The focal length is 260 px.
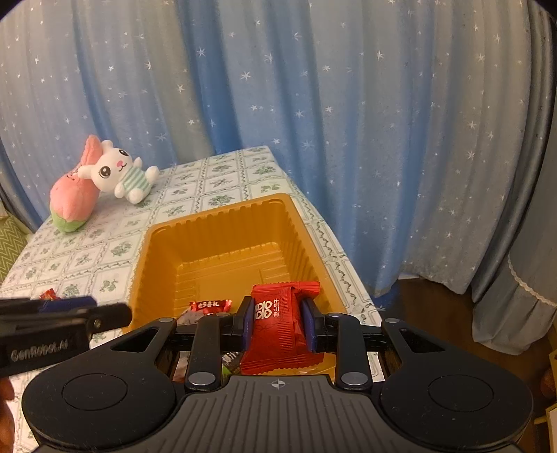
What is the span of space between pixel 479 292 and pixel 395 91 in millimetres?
957

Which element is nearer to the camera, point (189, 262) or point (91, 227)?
point (189, 262)

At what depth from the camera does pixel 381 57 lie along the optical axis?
1.728ft

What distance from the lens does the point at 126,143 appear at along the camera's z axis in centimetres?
74.3

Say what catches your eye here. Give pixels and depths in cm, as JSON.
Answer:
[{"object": "red snack pack", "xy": [279, 335], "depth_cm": 11.7}]

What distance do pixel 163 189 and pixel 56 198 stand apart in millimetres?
283

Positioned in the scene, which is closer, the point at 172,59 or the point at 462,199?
the point at 172,59

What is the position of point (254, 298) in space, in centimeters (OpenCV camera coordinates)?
(-1.2, 3.0, 13.4)

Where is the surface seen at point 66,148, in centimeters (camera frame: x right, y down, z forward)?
(-84.5, -36.9, 73.9)

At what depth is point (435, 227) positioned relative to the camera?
97.0 cm

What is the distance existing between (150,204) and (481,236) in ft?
3.823

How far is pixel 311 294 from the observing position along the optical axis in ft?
0.460

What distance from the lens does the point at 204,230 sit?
360mm

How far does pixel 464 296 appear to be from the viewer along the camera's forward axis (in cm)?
104.5

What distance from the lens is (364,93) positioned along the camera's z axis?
624 mm

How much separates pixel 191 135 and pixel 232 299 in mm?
548

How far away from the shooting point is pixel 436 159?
781 mm
